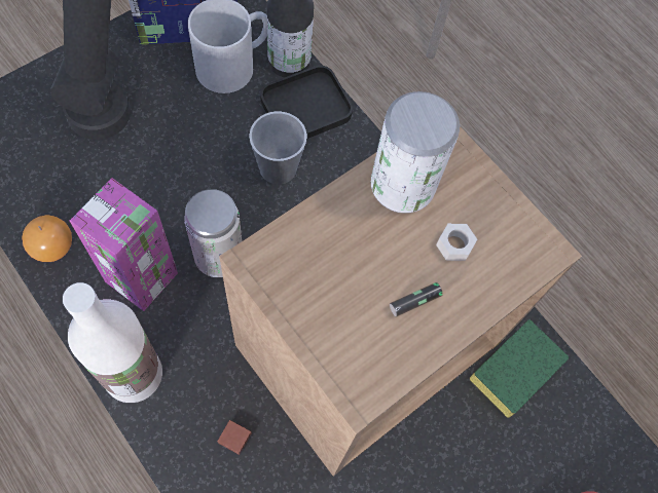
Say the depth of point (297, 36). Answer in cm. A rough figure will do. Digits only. 112
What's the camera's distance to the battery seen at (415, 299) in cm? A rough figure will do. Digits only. 73
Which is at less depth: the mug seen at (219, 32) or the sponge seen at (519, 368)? sponge
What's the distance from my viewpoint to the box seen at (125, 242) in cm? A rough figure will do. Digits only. 87
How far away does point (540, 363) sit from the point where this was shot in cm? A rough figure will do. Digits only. 102
